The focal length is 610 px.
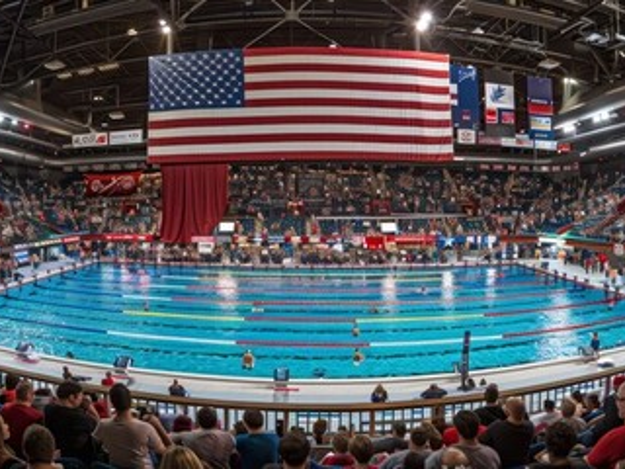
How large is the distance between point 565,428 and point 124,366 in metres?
12.3

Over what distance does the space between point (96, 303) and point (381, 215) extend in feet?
81.6

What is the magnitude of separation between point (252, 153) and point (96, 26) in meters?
15.3

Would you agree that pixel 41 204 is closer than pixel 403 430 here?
No

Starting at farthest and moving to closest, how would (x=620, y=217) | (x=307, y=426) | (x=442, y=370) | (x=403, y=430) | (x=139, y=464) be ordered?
(x=620, y=217), (x=442, y=370), (x=307, y=426), (x=403, y=430), (x=139, y=464)

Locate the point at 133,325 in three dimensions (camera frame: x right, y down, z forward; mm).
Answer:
(-6549, 3317, 22110)

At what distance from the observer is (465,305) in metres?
25.9

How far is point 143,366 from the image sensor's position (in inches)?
666

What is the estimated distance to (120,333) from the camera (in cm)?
2092

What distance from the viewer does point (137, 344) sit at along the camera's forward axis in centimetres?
1932

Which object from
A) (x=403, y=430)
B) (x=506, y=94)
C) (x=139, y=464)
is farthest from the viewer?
(x=506, y=94)

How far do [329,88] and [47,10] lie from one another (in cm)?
1220

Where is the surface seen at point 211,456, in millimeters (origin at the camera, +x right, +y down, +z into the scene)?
(-716, 1567, 4297)

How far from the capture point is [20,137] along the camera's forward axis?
4215cm

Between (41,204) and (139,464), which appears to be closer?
(139,464)

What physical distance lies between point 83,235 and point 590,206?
127ft

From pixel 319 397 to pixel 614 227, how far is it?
31.5 m

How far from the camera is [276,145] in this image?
18787mm

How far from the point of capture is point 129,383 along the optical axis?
44.0ft

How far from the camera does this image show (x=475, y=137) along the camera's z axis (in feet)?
92.8

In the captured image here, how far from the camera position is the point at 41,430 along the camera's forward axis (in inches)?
111

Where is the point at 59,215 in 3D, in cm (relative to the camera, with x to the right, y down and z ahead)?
(-2041, -149, 4856)
